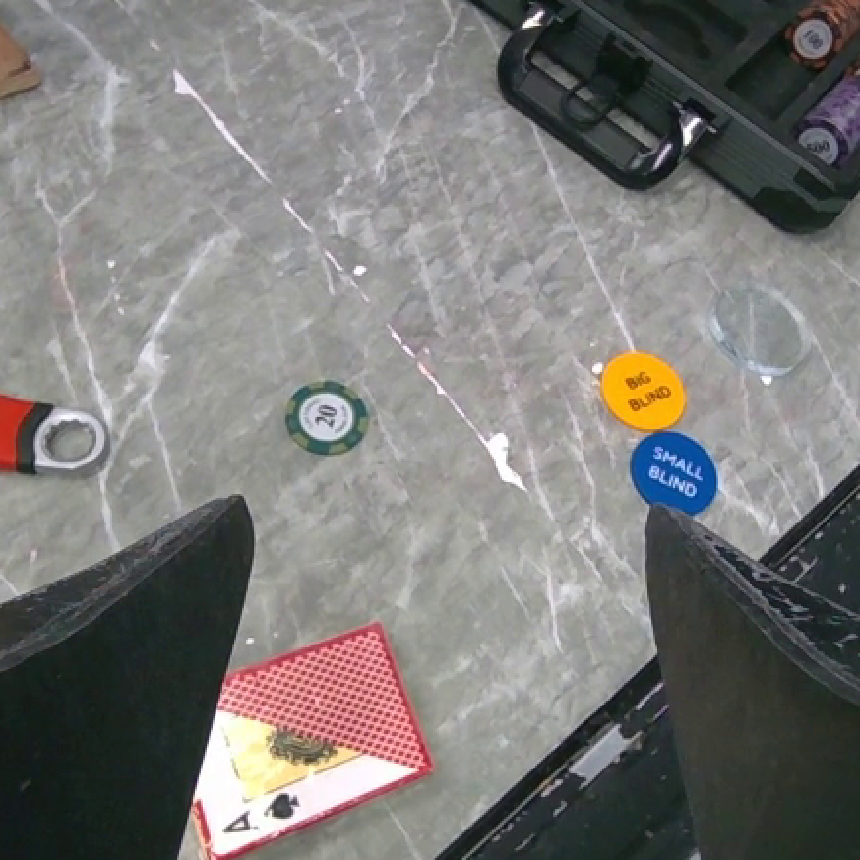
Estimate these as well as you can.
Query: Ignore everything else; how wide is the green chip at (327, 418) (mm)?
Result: Around 41 millimeters
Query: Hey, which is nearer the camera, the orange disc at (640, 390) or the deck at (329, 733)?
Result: The deck
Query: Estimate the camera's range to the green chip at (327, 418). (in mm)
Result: Around 421 millimeters
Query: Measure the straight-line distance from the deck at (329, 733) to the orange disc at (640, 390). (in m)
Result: Around 0.246 meters
